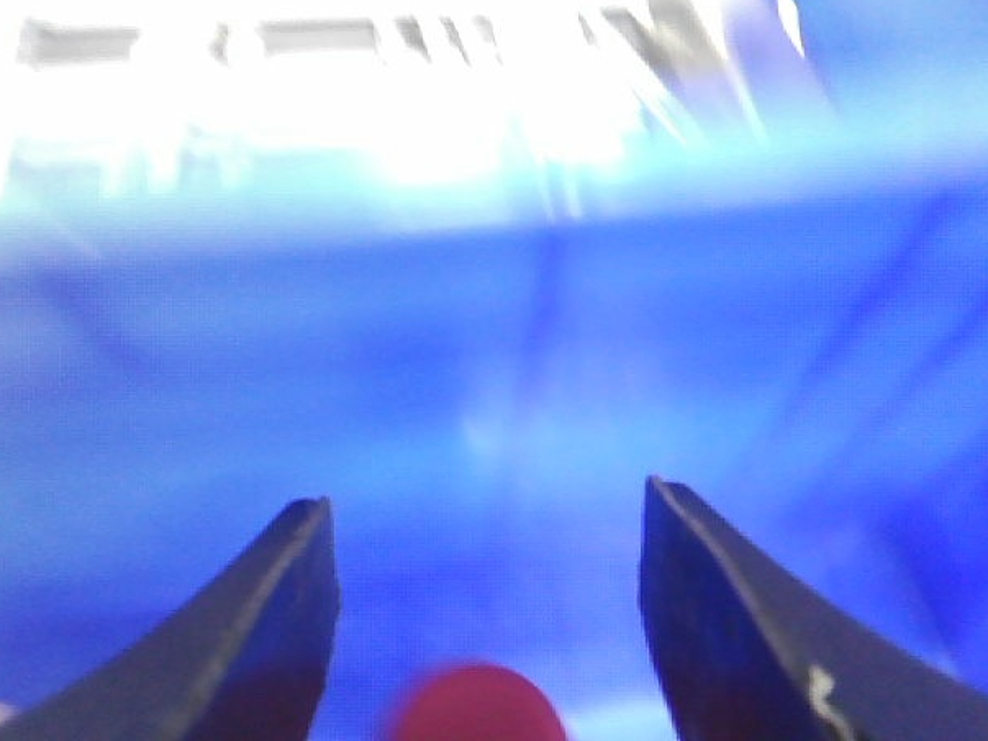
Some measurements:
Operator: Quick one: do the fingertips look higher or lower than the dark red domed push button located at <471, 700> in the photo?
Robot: higher
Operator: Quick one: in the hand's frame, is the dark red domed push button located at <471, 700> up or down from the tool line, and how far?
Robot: down 5.7 cm
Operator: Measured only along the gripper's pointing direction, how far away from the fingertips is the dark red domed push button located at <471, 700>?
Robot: roughly 2.9 cm
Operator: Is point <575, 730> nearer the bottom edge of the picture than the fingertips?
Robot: yes
